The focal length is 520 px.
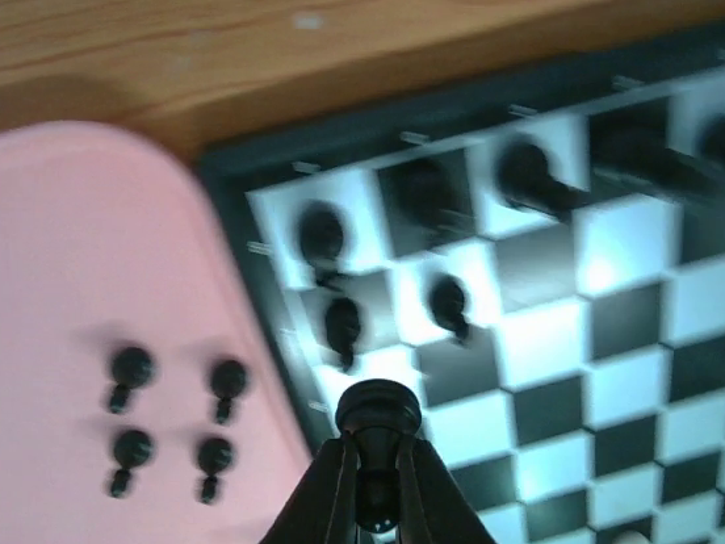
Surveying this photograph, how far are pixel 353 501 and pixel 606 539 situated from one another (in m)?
0.217

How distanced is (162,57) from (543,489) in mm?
214

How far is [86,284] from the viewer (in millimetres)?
166

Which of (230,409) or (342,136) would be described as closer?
(342,136)

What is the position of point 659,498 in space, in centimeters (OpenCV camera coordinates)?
(13.6, 10.4, 22.8)

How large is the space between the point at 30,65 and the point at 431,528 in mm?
154

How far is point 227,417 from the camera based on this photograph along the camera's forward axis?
0.169 metres

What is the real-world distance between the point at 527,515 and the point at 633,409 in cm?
6.7

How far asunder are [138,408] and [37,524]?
74mm

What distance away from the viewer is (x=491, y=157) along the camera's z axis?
15.0cm

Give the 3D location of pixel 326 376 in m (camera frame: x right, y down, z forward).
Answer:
(-0.012, 0.036, 0.177)

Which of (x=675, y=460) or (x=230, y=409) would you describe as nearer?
(x=230, y=409)

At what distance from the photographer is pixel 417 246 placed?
159mm

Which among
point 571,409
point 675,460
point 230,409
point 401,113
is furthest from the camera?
point 675,460

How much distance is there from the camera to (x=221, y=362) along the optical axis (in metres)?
0.184

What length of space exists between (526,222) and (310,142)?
7.1cm

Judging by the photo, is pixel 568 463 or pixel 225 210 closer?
pixel 225 210

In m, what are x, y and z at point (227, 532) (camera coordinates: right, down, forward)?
(-0.059, 0.114, 0.222)

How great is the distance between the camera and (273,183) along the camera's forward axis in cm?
14.6

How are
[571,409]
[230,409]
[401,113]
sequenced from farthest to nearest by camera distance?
[571,409] > [230,409] > [401,113]

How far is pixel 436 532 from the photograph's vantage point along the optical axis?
0.193 ft

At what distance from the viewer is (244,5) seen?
0.141m

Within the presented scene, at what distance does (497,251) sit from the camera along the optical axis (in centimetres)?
16.3
